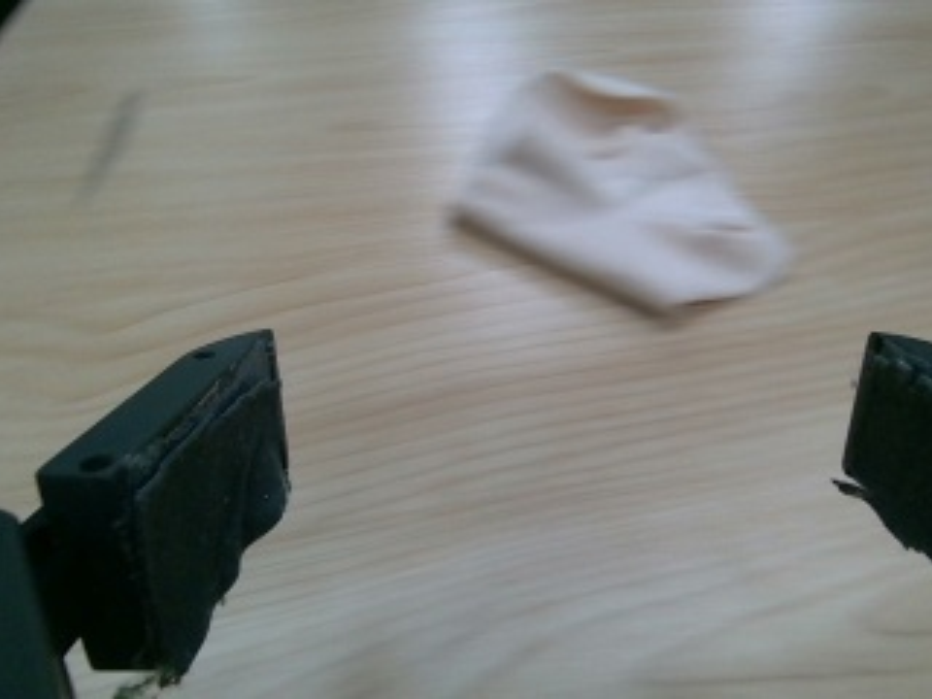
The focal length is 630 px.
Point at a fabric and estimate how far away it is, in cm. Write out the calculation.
Position in the image: (598, 190)
Opposite edges: (494, 128), (788, 263)
Size in the image = sqrt((788 - 494)^2 + (263 - 128)^2) = 324 px
Real size ≈ 11.5 cm
Depth = focal length * real size / size in the image = 630 * 11.5 / 324 = 22.4 cm
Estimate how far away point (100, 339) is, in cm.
17.9
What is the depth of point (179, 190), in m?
0.228
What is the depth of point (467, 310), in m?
0.191
